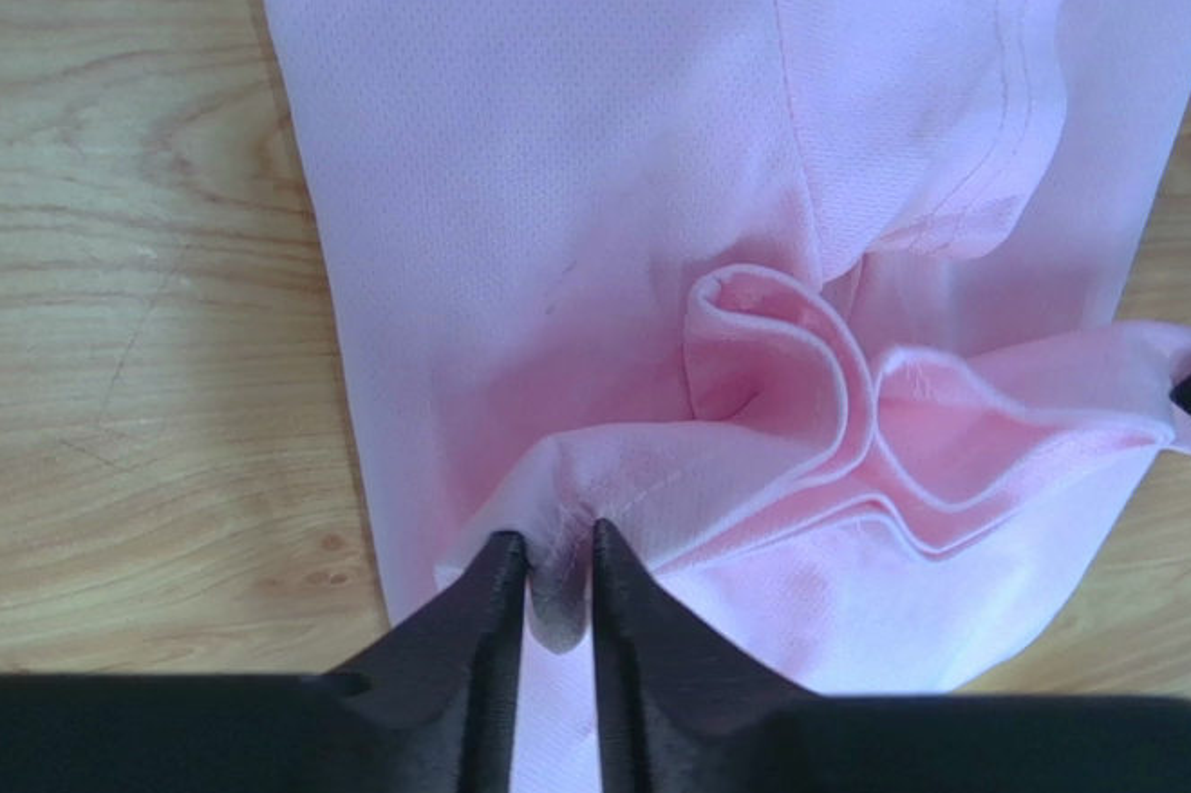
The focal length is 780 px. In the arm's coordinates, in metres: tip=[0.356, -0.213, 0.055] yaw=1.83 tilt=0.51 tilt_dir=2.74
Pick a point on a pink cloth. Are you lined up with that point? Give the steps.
Pink cloth: pixel (731, 226)
Spot straight below the gripper: (504, 440)
Gap right in the picture ≈ 0.050 m
Gap up in the picture ≈ 0.048 m
Picture right, in the arm's axes = (cos(yaw), sin(yaw)) = (cos(1.83), sin(1.83)) = (-0.256, 0.967)
Picture up, in the arm's axes = (-sin(yaw), cos(yaw)) = (-0.967, -0.256)
Move = gap right × picture right + gap up × picture up = 0.050 × (-0.256, 0.967) + 0.048 × (-0.967, -0.256) = (-0.059, 0.036) m
New position = tip + move = (0.356, -0.213) + (-0.059, 0.036) = (0.297, -0.177) m
Length of the move = √((-0.059)² + 0.036²) = 0.069 m
Lined up (within 0.02 m)? 0.069 ≥ 0.02, so no
